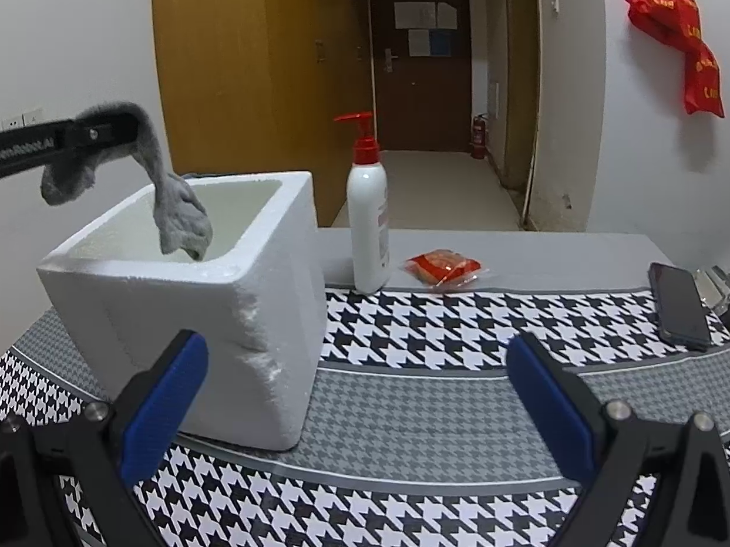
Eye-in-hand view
length (the red snack packet at x=444, y=268) (centimeters):
9.9
the sock at x=174, y=199 camera distance (centimeters):
20.2
closer one (the houndstooth tablecloth at x=444, y=330, the red snack packet at x=444, y=268):
houndstooth tablecloth
range to the box at x=191, y=300 (centimeters):
16.7
